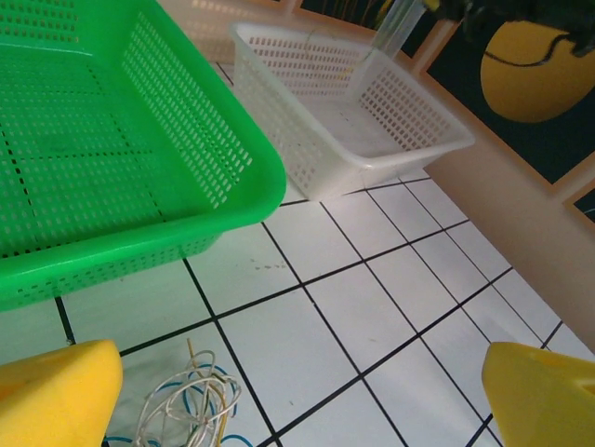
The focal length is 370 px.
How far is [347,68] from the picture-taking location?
644 millimetres

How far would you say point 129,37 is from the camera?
1.372 ft

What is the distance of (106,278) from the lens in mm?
267

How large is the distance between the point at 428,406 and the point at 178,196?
312mm

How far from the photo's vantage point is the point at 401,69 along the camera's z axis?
637 millimetres

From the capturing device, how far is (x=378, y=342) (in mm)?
365

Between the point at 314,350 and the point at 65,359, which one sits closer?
the point at 65,359

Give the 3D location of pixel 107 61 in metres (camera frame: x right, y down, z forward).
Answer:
(-0.226, -0.196, 0.437)

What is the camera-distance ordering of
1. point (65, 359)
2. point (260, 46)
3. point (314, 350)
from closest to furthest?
point (65, 359) < point (314, 350) < point (260, 46)

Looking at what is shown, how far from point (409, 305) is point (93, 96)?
1.388 ft

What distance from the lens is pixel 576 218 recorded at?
0.57 meters

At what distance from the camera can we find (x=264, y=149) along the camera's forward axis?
1.041 ft

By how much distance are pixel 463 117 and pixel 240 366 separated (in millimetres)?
604

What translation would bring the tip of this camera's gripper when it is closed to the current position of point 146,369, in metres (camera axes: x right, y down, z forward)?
(-0.106, 0.066, 0.162)

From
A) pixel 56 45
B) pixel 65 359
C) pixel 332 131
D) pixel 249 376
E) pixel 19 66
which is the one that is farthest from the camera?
pixel 332 131

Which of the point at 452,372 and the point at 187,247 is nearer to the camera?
the point at 187,247

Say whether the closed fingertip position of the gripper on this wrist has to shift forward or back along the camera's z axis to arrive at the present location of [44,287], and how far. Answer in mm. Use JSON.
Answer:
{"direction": "forward", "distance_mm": 129}

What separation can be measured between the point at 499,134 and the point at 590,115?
125 millimetres

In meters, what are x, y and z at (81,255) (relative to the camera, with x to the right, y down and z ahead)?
(-0.109, 0.015, 0.186)

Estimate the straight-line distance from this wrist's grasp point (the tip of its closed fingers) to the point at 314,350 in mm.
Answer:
246

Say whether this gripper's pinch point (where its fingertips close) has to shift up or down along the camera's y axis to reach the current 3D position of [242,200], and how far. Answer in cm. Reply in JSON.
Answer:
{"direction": "up", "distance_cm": 5.6}

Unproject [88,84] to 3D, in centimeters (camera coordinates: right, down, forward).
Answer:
(-23.3, -15.9, 41.1)

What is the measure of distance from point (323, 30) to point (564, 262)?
56.1 centimetres

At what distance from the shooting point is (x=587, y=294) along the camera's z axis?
0.57 metres

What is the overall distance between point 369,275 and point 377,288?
18 millimetres

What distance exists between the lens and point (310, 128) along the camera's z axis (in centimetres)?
37.2
